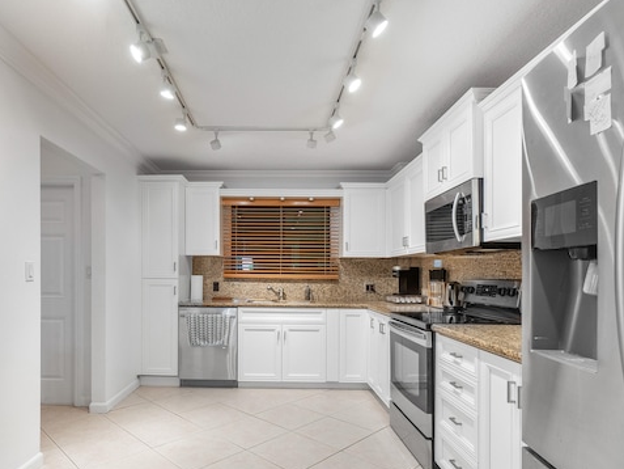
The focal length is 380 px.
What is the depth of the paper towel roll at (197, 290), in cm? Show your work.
Edges: (196, 274), (196, 303)
Physical size ≈ 33.4 cm
Size in pixels = 303 - 274 = 29 px
Depth = focal length · physical size / size in pixels = 380 · 33.4 / 29 = 437.7 cm
